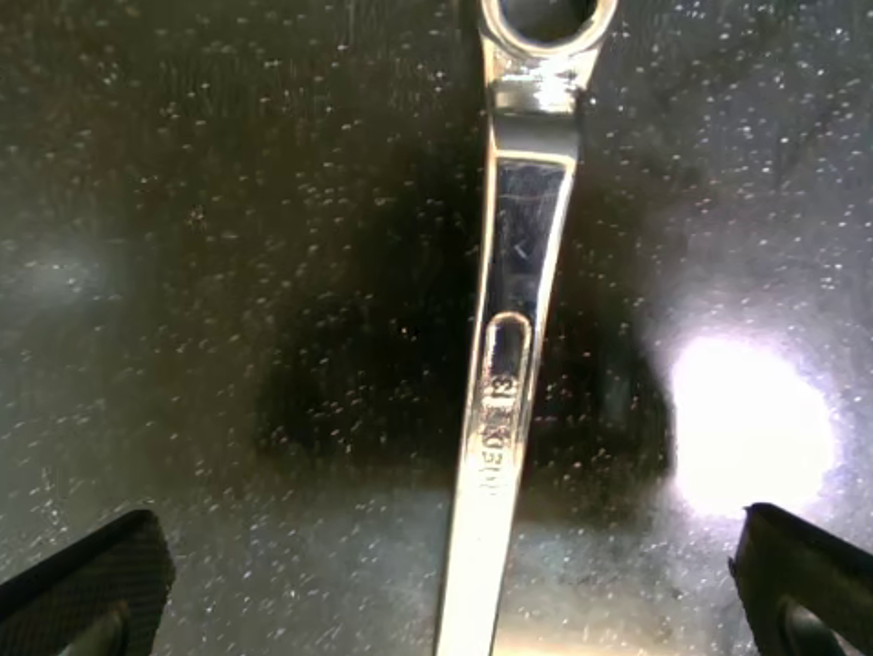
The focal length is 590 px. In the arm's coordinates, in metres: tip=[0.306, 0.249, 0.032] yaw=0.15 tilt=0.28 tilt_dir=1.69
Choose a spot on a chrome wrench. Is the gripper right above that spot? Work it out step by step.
Chrome wrench: pixel (536, 72)
Spot straight below the gripper: (444, 492)
Gap right in the image ≈ 0.016 m
Gap up in the image ≈ 0.078 m
Image right, in the arm's axes = (cos(yaw), sin(yaw)) = (cos(0.15), sin(0.15)) = (0.989, 0.149)
Image up, in the arm's axes = (-sin(yaw), cos(yaw)) = (-0.149, 0.989)
Move = gap right × image right + gap up × image up = 0.016 × (0.989, 0.149) + 0.078 × (-0.149, 0.989) = (0.004, 0.080) m
Goal = tip + move = (0.306, 0.249) + (0.004, 0.080) = (0.310, 0.329) m
Length of the move = √(0.004² + 0.080²) = 0.080 m
Lined up (within 0.02 m)? 0.080 ≥ 0.02, so no
